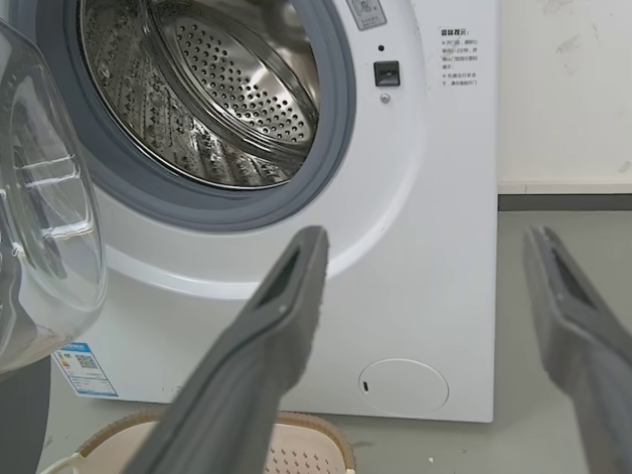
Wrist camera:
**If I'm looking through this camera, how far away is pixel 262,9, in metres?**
Close to 0.810 m.

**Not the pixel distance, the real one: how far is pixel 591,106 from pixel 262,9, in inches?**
My estimate is 25.4 in.

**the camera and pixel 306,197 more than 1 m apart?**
no

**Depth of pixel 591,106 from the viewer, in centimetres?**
The camera is 90.4 cm from pixel 591,106.

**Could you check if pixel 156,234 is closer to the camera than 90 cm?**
yes

